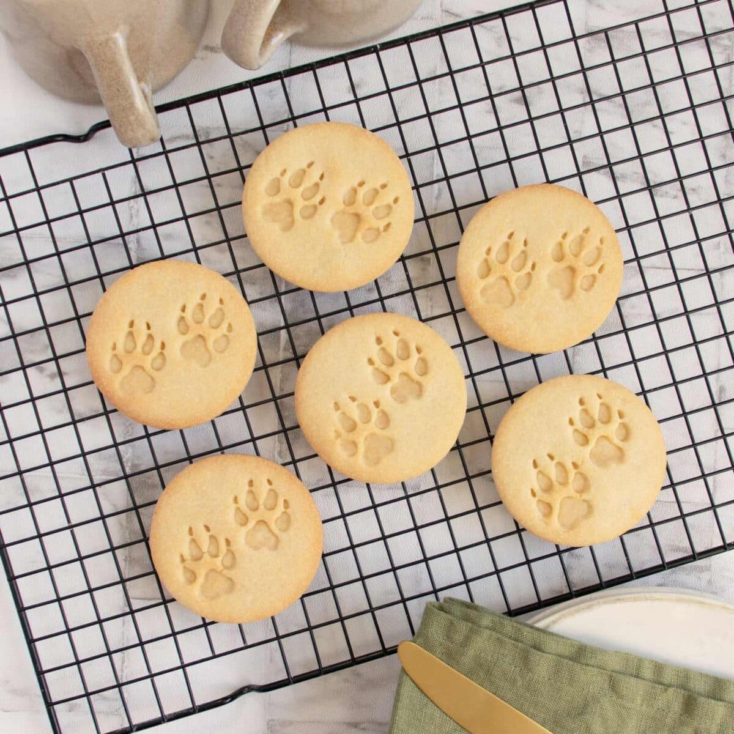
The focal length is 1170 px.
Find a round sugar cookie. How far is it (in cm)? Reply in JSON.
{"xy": [172, 344], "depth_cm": 47.1}
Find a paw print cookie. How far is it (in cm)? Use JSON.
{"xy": [578, 460], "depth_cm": 47.5}
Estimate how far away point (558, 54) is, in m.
0.508
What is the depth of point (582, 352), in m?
0.502
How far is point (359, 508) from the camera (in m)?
0.497
